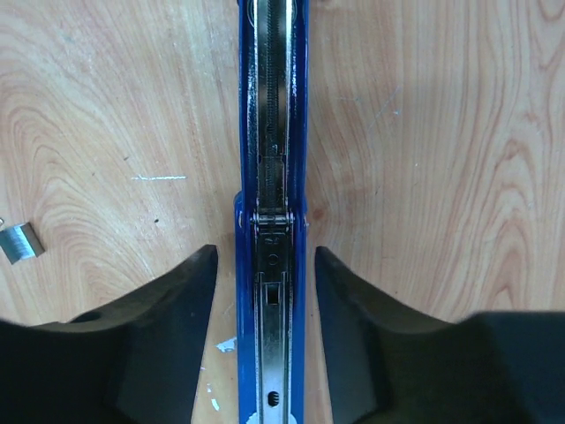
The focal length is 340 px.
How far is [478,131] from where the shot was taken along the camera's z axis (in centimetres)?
15.2

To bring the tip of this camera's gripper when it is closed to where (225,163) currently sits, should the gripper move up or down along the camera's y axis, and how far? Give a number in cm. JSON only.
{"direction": "up", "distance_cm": 4.0}

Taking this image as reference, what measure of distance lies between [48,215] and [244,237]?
93 millimetres

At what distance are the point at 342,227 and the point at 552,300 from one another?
4.96 inches

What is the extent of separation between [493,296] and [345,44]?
148 mm

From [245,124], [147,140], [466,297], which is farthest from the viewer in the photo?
[466,297]

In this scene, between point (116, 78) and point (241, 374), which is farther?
point (241, 374)

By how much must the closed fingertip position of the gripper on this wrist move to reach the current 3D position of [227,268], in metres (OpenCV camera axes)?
(-0.019, 0.009, 0.018)

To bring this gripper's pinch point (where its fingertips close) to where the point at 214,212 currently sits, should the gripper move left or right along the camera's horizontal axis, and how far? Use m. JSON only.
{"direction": "left", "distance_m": 0.024}

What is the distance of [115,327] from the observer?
0.063 meters

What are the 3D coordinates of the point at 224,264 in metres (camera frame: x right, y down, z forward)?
(-0.027, 0.027, 0.167)

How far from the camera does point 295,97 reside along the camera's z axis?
0.120 m

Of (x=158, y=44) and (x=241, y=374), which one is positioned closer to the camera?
(x=158, y=44)

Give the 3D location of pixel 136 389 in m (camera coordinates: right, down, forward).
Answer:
(-0.028, 0.035, 0.066)

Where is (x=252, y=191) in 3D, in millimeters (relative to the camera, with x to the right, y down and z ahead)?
(-11, -7, 131)

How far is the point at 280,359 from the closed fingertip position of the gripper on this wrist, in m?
0.047

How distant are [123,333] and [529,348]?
0.059 meters

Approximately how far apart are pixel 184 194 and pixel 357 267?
0.296 feet

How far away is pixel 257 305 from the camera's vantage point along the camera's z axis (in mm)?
143

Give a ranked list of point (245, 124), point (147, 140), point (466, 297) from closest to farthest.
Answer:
1. point (245, 124)
2. point (147, 140)
3. point (466, 297)

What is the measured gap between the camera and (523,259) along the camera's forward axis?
0.572 ft

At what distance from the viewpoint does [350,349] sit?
7.6 centimetres

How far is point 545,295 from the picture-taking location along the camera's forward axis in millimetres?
182

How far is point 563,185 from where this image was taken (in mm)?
162

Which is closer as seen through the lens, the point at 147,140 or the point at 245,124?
the point at 245,124

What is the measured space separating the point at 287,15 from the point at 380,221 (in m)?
0.098

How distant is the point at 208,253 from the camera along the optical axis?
0.434 feet
